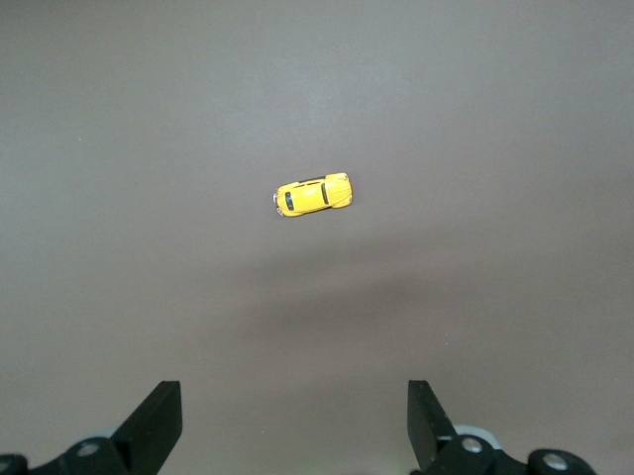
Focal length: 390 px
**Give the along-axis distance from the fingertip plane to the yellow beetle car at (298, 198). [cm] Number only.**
37.5

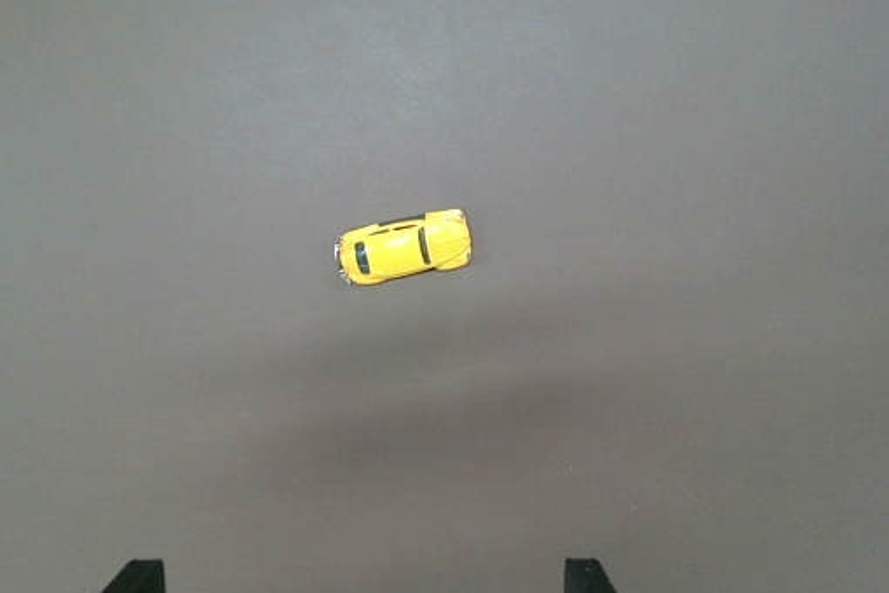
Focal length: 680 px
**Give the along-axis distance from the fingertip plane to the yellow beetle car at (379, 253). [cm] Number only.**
37.9

